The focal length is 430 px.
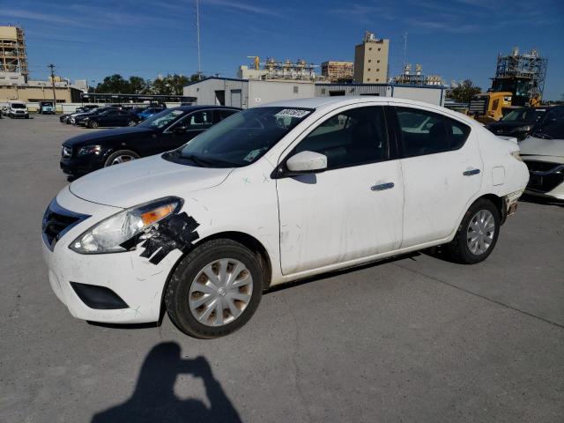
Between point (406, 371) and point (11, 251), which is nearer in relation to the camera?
point (406, 371)

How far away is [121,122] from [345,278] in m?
33.3

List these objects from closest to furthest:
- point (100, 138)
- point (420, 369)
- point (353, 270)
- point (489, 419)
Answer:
point (489, 419) < point (420, 369) < point (353, 270) < point (100, 138)

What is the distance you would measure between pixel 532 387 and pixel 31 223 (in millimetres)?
6320

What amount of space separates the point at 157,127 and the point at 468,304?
7.23 meters

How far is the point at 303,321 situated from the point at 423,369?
1002mm

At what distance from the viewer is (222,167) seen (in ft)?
11.0

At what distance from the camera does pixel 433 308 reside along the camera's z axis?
370 cm

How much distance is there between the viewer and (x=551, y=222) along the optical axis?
6.61 m

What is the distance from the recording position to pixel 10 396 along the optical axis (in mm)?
2545

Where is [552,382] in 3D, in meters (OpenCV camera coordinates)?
(1.73, 1.09, 2.73)

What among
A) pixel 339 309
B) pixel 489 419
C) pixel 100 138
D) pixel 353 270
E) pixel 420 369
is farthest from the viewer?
pixel 100 138

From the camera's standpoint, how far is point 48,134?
24.8 m

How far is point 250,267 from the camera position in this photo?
3154 mm

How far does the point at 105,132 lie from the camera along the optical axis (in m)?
8.95

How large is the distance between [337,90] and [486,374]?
41.1m

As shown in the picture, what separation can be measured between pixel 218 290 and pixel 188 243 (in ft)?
1.43

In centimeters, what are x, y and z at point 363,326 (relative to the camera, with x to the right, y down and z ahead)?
(65, 91, 339)

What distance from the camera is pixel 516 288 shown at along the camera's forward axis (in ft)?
13.6

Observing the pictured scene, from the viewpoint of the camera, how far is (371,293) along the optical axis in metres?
3.96

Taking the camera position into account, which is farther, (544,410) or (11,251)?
(11,251)

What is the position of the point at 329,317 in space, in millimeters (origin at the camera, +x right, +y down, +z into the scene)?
(388, 874, 3520)

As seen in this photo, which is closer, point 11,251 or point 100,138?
point 11,251
